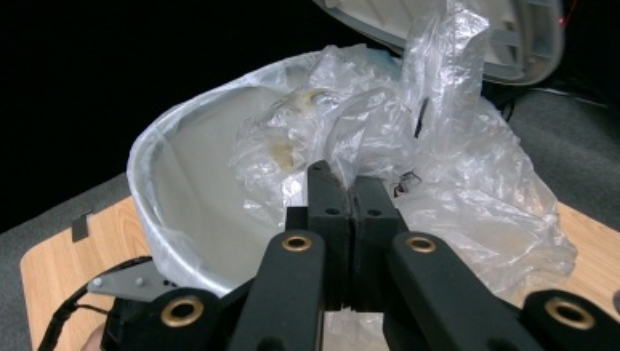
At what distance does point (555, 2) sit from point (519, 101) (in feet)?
5.85

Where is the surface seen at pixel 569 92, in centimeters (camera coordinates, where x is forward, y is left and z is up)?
(166.0, -124.4, 40.0)

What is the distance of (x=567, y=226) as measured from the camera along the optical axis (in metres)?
0.42

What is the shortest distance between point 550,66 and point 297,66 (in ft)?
0.58

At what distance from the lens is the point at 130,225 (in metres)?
0.50

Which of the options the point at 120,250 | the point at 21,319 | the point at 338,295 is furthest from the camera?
the point at 21,319

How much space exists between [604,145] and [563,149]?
16.5 cm

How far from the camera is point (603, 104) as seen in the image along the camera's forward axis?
1.56 metres

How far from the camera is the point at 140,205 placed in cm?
17.7

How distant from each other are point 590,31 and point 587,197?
2.617ft

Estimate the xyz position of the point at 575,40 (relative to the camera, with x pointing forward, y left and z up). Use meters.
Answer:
(1.568, -1.203, 0.610)

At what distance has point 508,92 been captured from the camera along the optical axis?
60.50 inches

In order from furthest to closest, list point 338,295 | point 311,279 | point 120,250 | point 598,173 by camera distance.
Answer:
1. point 598,173
2. point 120,250
3. point 338,295
4. point 311,279

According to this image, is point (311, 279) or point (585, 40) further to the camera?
point (585, 40)

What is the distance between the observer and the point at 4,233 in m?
1.29

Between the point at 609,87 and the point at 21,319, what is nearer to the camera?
the point at 21,319

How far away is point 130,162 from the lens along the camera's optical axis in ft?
0.67

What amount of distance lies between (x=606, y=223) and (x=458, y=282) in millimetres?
1433

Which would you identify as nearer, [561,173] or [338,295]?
[338,295]

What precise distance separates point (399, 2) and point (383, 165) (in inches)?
5.43

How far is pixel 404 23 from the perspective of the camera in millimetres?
226

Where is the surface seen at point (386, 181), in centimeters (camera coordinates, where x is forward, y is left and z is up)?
(11.1, -2.4, -0.2)

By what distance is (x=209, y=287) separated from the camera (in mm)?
134
